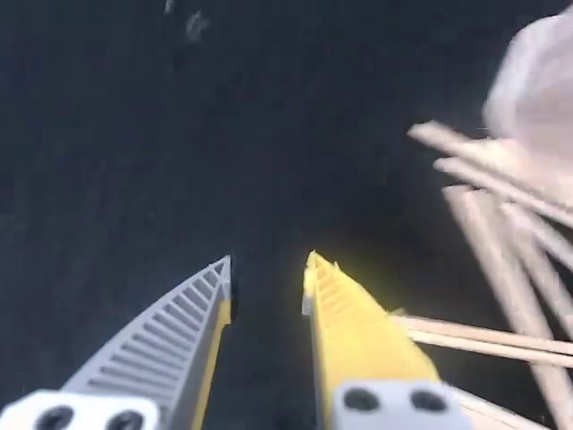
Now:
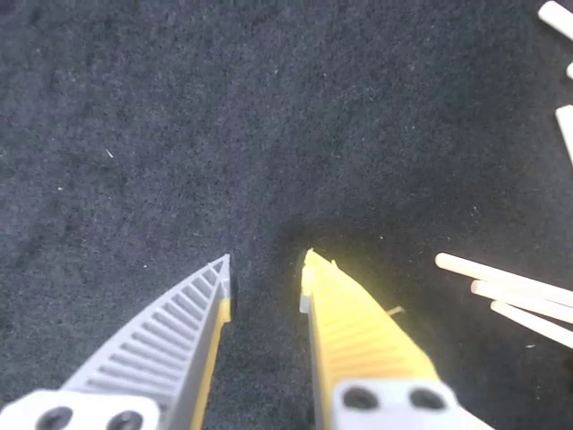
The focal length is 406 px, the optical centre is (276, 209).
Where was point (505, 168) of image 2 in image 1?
[412, 236]
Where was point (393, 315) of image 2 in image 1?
hidden
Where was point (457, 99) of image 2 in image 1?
[374, 194]
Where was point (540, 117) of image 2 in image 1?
[431, 202]
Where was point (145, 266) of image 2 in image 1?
hidden
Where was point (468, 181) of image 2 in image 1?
[389, 246]
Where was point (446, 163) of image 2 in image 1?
[372, 235]
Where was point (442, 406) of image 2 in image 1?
on the gripper
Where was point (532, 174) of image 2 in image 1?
[431, 239]
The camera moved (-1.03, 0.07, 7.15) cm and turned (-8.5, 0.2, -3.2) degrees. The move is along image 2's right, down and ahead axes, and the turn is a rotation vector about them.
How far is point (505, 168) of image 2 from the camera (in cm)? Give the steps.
Same point in image 1: (412, 236)
Lens distortion: small
With the camera's turn undone = (412, 236) rotated by (8.5, -0.2, 3.2) degrees = (410, 183)
Parallax in x = 410 - 505 = -95 px
Pixels from centre = 410 - 276 = 134 px
Depth = (focal length * move right - pixels from centre * move ahead) / parallax = (406 * (-1.03) - 134 * 7.15) / (-95) = (-418.18 - 958.1) / (-95) = -1376.28 / (-95) = 14.5 cm
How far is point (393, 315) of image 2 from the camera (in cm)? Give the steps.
Same point in image 1: hidden, so can't triangulate
Depth by eye ≈ 15.7 cm
